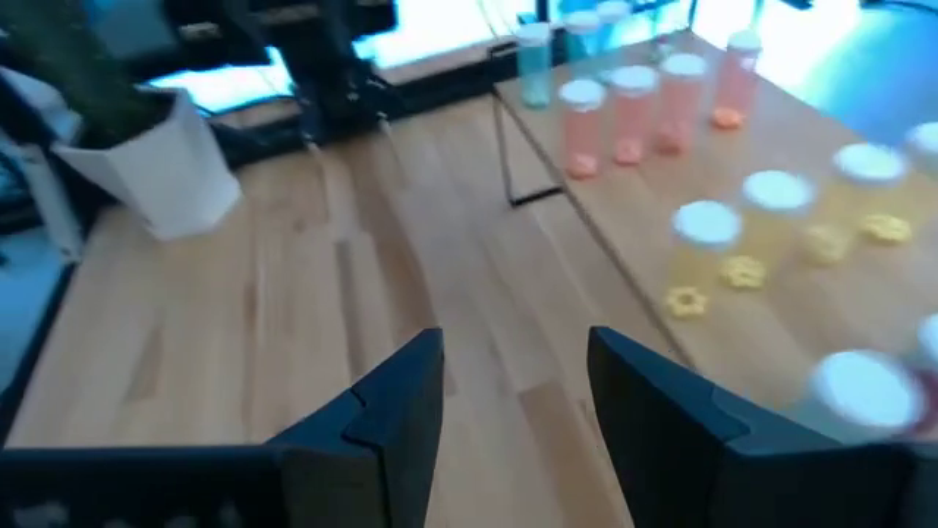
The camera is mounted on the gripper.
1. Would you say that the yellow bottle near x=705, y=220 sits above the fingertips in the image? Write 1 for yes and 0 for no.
1
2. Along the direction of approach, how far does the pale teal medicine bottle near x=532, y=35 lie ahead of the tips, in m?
0.296 m
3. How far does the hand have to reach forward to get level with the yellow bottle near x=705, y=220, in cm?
10.3 cm
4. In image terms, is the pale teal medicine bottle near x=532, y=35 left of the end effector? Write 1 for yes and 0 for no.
0
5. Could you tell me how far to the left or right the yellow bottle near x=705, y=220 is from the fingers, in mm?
Right 87 mm
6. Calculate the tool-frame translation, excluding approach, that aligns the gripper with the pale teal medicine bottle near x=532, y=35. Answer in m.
Right 0.029 m, up 0.092 m
